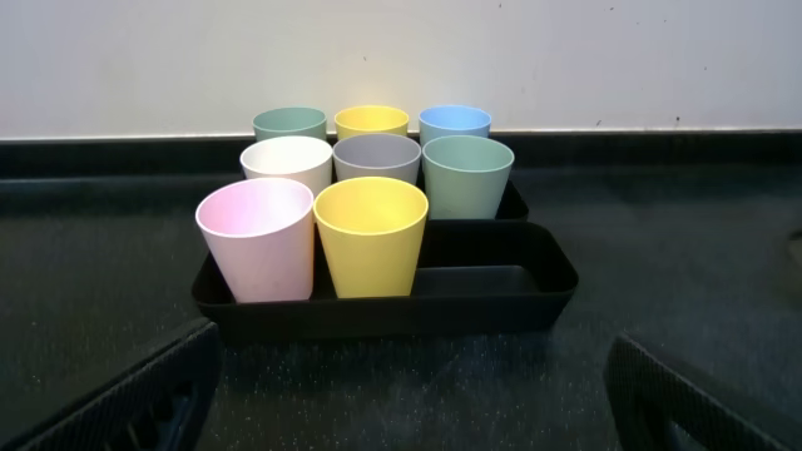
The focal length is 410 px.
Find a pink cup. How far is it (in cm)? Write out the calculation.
Position in the image: (255, 213)
Opposite edges: (254, 179), (254, 301)
Apparent size = 301 - 179 = 122 px
True size: about 8.4 cm
Depth = focal length * true size / apparent size = 410 * 8.4 / 122 = 28.2 cm
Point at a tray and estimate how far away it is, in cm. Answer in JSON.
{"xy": [496, 279], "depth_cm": 33.1}
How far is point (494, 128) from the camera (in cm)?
48.5
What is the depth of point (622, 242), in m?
0.38
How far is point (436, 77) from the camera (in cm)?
45.0
